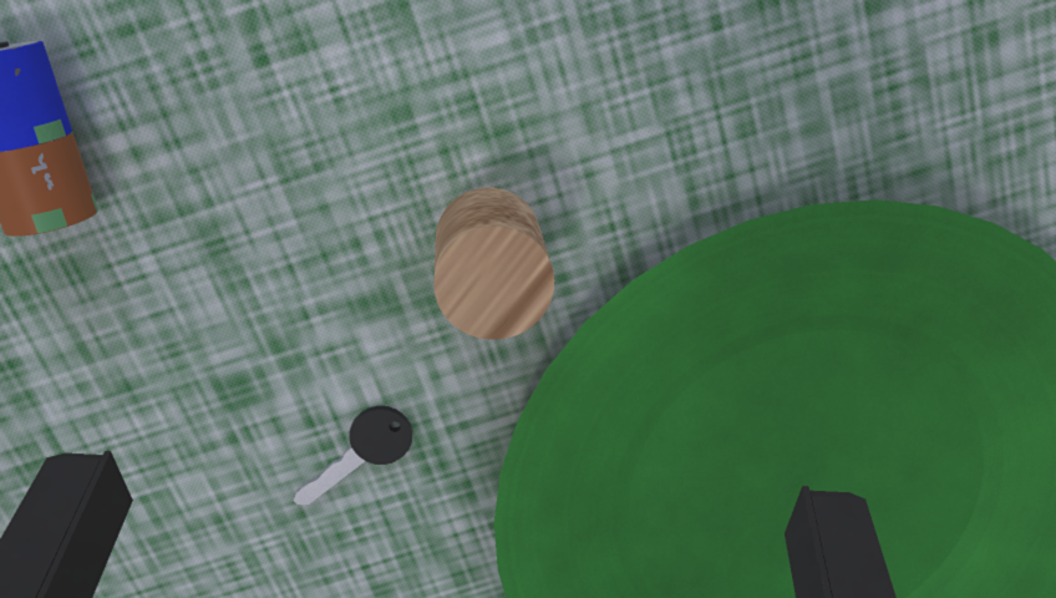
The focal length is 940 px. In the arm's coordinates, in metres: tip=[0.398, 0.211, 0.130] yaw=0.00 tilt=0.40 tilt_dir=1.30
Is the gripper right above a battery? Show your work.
Battery: pixel (37, 148)
Spot straight below the gripper: (450, 163)
Gap right in the picture ≈ -0.113 m
Gap up in the picture ≈ 0.007 m
Picture right, in the arm's axes = (cos(yaw), sin(yaw)) = (cos(0.00), sin(0.00)) = (1.000, 0.000)
Picture up, in the arm's axes = (-sin(yaw), cos(yaw)) = (0.000, 1.000)
Move = gap right * picture right + gap up * picture up = -0.113 * (1.000, 0.000) + 0.007 * (0.000, 1.000) = (-0.113, 0.007) m
Target = tip + move = (0.398, 0.211) + (-0.113, 0.007) = (0.285, 0.218) m
Distance to move = sqrt((-0.113)^2 + 0.007^2) = 0.113 m
Lined up (within 0.02 m)? 0.113 >= 0.02, so no
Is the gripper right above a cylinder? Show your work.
Cylinder: pixel (491, 264)
Spot straight below the gripper: (450, 163)
Gap right in the picture ≈ 0.011 m
Gap up in the picture ≈ -0.018 m
Picture right, in the arm's axes = (cos(yaw), sin(yaw)) = (cos(0.00), sin(0.00)) = (1.000, 0.000)
Picture up, in the arm's axes = (-sin(yaw), cos(yaw)) = (0.000, 1.000)
Move = gap right * picture right + gap up * picture up = 0.011 * (1.000, 0.000) + (-0.018) * (0.000, 1.000) = (0.011, -0.018) m
Target = tip + move = (0.398, 0.211) + (0.011, -0.018) = (0.409, 0.193) m
Distance to move = sqrt(0.011^2 + (-0.018)^2) = 0.021 m
Lined up (within 0.02 m)? 0.021 >= 0.02, so no
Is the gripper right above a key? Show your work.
Key: pixel (365, 446)
Spot straight below the gripper: (450, 163)
Gap right in the picture ≈ -0.028 m
Gap up in the picture ≈ -0.099 m
Picture right, in the arm's axes = (cos(yaw), sin(yaw)) = (cos(0.00), sin(0.00)) = (1.000, 0.000)
Picture up, in the arm's axes = (-sin(yaw), cos(yaw)) = (0.000, 1.000)
Move = gap right * picture right + gap up * picture up = -0.028 * (1.000, 0.000) + (-0.099) * (0.000, 1.000) = (-0.028, -0.099) m
Target = tip + move = (0.398, 0.211) + (-0.028, -0.099) = (0.370, 0.112) m
Distance to move = sqrt((-0.028)^2 + (-0.099)^2) = 0.103 m
Lined up (within 0.02 m)? 0.103 >= 0.02, so no
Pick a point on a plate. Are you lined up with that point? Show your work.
Plate: pixel (791, 396)
Spot straight below the gripper: (450, 163)
Gap right in the picture ≈ 0.120 m
Gap up in the picture ≈ -0.079 m
Picture right, in the arm's axes = (cos(yaw), sin(yaw)) = (cos(0.00), sin(0.00)) = (1.000, 0.000)
Picture up, in the arm's axes = (-sin(yaw), cos(yaw)) = (0.000, 1.000)
Move = gap right * picture right + gap up * picture up = 0.120 * (1.000, 0.000) + (-0.079) * (0.000, 1.000) = (0.120, -0.079) m
Target = tip + move = (0.398, 0.211) + (0.120, -0.079) = (0.518, 0.132) m
Distance to move = sqrt(0.120^2 + (-0.079)^2) = 0.144 m
Lined up (within 0.02 m)? 0.144 >= 0.02, so no
